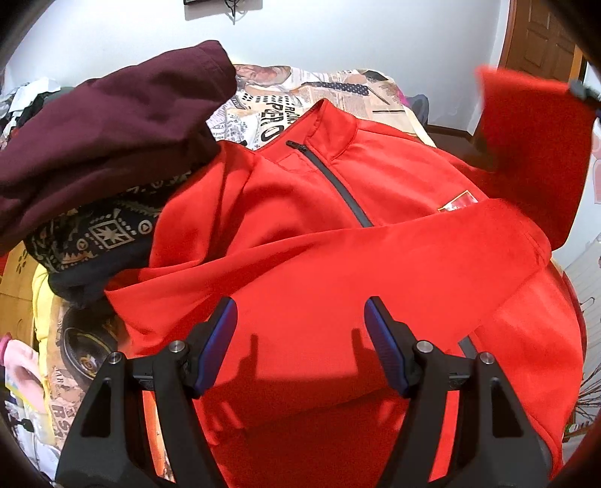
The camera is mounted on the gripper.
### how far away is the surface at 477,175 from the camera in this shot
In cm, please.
Estimated at 26 cm.

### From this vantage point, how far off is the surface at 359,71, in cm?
Roughly 60 cm from the viewpoint.

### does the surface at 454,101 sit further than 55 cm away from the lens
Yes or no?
yes

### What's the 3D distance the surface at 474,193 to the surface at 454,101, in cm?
Straight line: 193 cm.

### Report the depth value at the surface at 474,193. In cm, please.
Around 22 cm.

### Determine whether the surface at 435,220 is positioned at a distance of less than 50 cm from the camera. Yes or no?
yes

